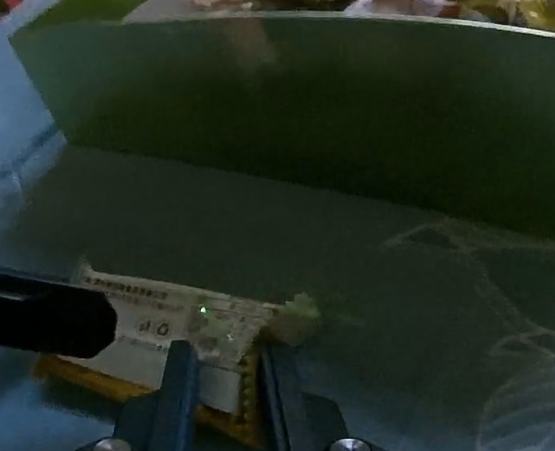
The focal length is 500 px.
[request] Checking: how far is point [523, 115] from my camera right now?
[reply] Maybe 12.1cm.
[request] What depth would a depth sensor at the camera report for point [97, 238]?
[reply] That's 19.2cm.
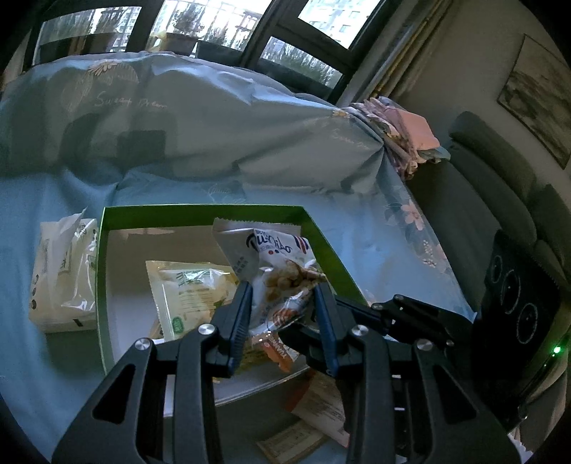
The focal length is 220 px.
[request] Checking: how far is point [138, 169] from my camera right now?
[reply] Maybe 30.7cm.
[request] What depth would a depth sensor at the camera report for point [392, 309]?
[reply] That's 13.6cm.
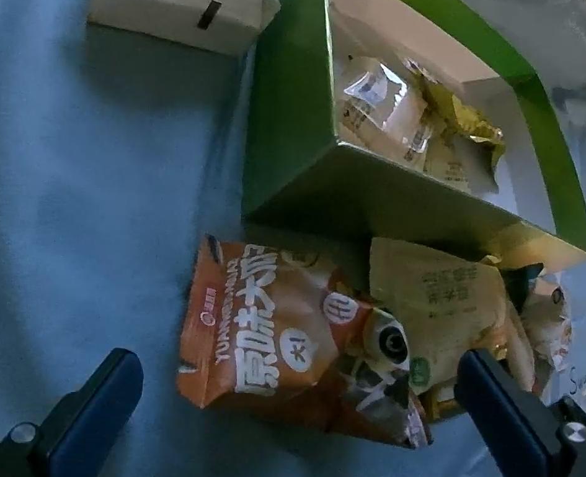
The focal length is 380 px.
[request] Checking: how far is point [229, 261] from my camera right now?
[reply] Maybe 14.6cm.
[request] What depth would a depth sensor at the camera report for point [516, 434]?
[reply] That's 6.7cm.
